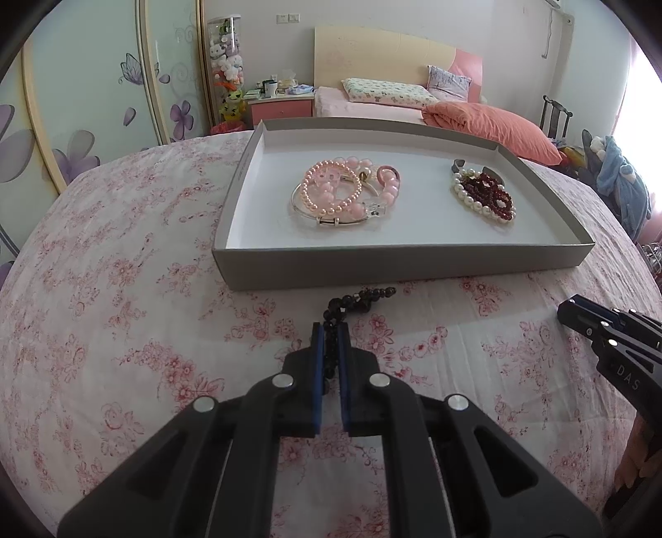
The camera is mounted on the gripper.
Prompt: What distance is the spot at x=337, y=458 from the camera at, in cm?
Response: 9.0 centimeters.

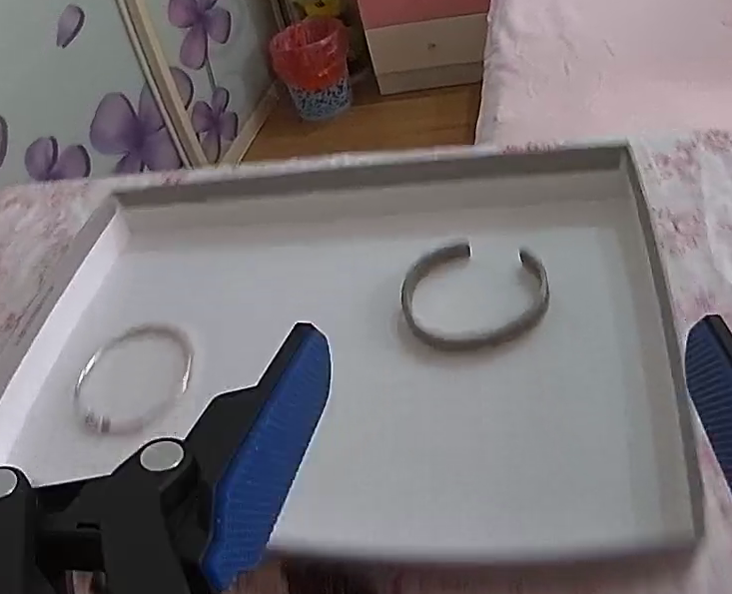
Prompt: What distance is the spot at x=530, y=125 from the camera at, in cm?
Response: 92.2 centimeters.

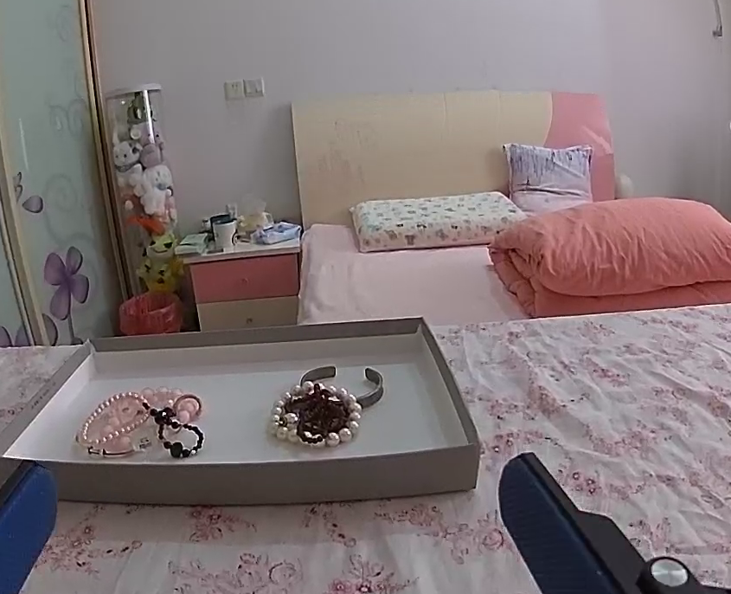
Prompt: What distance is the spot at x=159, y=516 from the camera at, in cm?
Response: 28.8 centimeters.

